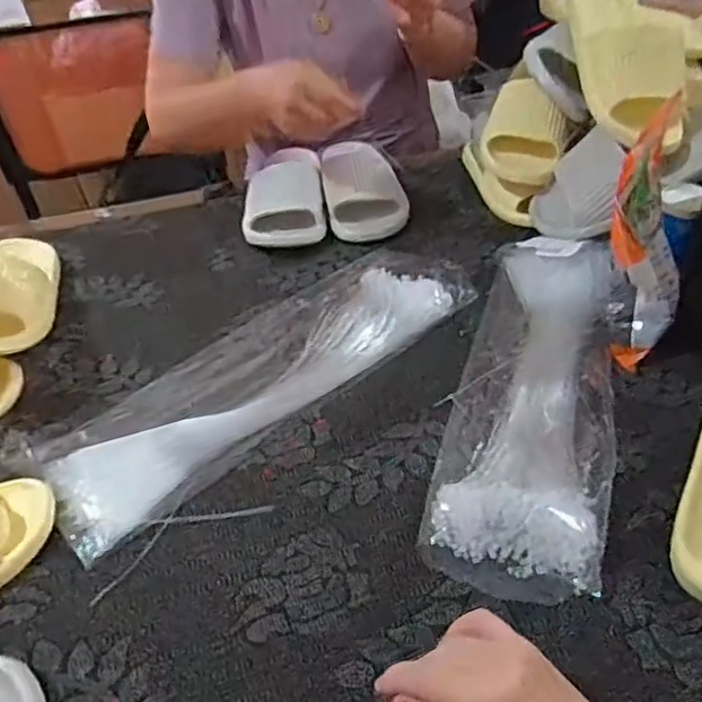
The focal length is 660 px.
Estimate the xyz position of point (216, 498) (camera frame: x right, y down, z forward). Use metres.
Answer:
(-0.115, 0.127, 0.571)

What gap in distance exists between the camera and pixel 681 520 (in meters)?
0.463

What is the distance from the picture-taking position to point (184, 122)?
0.973m

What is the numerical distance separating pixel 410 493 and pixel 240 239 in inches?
18.91

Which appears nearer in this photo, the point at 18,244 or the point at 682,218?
the point at 682,218

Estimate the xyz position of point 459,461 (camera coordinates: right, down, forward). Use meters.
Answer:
(0.092, 0.093, 0.549)

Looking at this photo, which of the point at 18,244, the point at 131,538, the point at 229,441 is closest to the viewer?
the point at 131,538

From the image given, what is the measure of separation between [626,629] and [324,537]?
23.7 centimetres

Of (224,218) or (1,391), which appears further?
(224,218)

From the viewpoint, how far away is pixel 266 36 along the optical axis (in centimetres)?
102.9

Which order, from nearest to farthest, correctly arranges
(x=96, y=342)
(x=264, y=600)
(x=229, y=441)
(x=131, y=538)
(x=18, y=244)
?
1. (x=264, y=600)
2. (x=131, y=538)
3. (x=229, y=441)
4. (x=96, y=342)
5. (x=18, y=244)

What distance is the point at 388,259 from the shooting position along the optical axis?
0.816 m

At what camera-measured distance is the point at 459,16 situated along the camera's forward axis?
1.093m

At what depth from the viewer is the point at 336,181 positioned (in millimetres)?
916

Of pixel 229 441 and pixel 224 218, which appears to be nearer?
pixel 229 441

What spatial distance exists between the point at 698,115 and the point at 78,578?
0.809m

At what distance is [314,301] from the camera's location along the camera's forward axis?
762 mm

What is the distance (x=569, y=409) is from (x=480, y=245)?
29.9cm

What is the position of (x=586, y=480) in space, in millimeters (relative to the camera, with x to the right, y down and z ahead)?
(190, 104, 513)

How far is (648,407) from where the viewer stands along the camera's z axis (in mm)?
604

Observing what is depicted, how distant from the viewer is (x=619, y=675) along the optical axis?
411mm

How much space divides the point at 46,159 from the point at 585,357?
1940mm

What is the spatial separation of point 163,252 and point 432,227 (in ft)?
1.161
